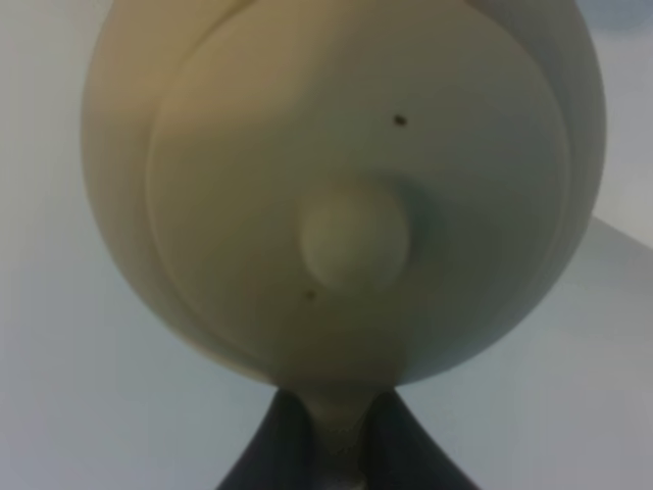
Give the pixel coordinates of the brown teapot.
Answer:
(347,184)

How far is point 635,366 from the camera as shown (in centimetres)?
34.8

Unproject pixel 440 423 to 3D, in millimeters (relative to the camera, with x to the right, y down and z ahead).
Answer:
(64, 101, 350)

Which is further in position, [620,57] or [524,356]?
[524,356]

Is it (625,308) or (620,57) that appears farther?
(625,308)

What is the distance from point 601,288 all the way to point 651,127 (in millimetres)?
110

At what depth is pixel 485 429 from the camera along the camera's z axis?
0.352m

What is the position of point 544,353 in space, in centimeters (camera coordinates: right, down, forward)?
(12.2, 6.1, 34.8)

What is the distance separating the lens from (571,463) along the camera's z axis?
1.165ft

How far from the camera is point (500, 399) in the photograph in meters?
0.350

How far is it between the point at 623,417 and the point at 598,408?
1.5 centimetres

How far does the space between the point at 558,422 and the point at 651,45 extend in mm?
219

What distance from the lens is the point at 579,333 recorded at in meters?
0.346

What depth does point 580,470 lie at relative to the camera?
0.356m

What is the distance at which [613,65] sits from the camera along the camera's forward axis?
231mm

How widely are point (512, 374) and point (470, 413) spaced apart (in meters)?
0.032

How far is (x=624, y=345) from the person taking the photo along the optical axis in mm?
347
